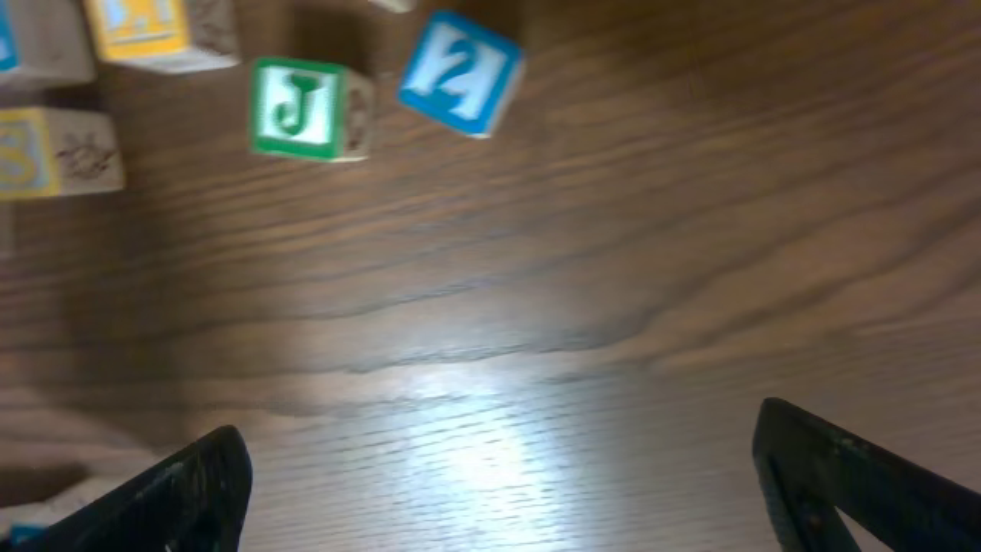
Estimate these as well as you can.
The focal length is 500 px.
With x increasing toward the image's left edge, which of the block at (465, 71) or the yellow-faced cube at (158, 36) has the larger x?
The yellow-faced cube
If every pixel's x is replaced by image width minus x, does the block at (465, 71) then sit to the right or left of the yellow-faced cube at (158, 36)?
Left
